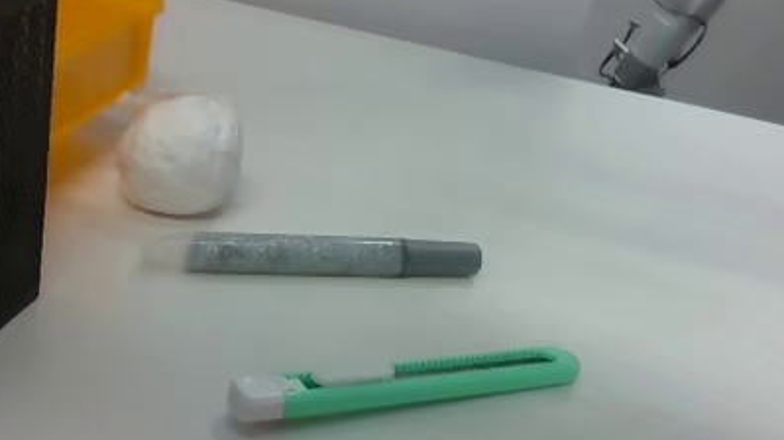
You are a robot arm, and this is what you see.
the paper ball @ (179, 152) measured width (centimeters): 4.8
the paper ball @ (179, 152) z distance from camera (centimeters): 45.0
